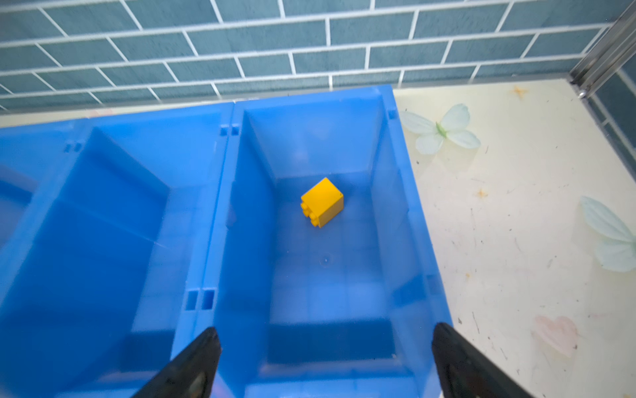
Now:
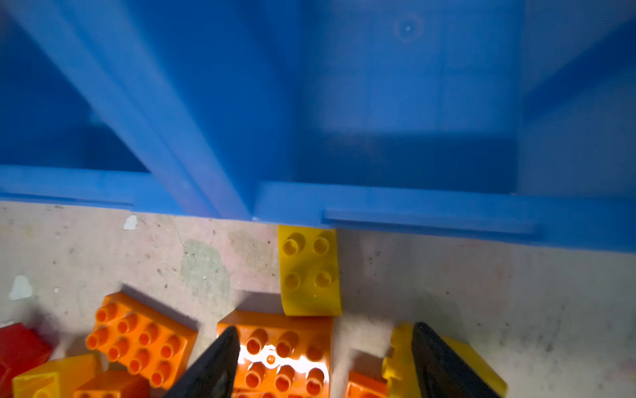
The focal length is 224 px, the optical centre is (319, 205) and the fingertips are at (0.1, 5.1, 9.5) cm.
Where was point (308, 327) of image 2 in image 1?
out of view
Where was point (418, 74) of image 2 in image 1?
[333, 284]
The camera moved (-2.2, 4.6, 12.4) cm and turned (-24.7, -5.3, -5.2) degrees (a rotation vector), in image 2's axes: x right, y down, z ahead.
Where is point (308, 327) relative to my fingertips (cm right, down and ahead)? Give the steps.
In image 1: out of view, so can't triangulate
Estimated depth ≈ 12.4 cm
Right of the camera ≈ -0.6 cm
Down from the camera ≈ 6.3 cm
Offset = (right, down, depth) − fingertips = (-0.6, 6.3, 12.4) − (0.1, 5.1, 9.5) = (-0.7, 1.2, 2.9) cm
Is that point where the fingertips would close? no
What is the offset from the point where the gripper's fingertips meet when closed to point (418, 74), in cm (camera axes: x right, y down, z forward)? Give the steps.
In image 1: (333, 284)
Lens distortion: small, but non-square pixels can throw off triangulation
Estimated depth ≈ 13.2 cm
Right of the camera ≈ 5.8 cm
Down from the camera ≈ -7.2 cm
Offset = (right, down, depth) − fingertips = (5.8, -7.2, 13.2) − (0.1, 5.1, 9.5) = (5.7, -12.3, 3.7) cm
Is that point where the fingertips would close? no
